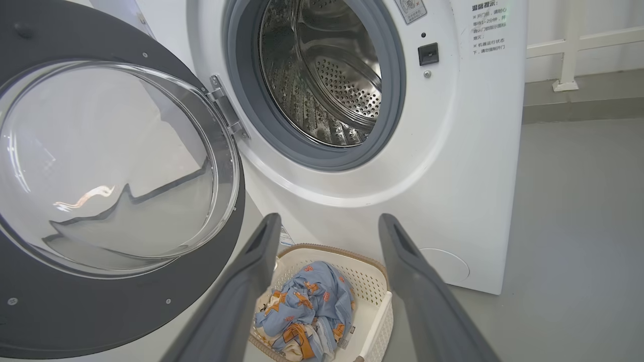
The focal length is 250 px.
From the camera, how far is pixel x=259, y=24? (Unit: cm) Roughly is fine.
roughly 42 cm

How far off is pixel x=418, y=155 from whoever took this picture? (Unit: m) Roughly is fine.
roughly 0.35 m

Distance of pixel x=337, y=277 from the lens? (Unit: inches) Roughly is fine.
roughly 19 in

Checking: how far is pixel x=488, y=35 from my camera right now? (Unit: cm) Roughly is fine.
roughly 22 cm

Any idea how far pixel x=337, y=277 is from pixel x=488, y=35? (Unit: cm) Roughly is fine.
roughly 45 cm

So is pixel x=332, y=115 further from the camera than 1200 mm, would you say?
nope

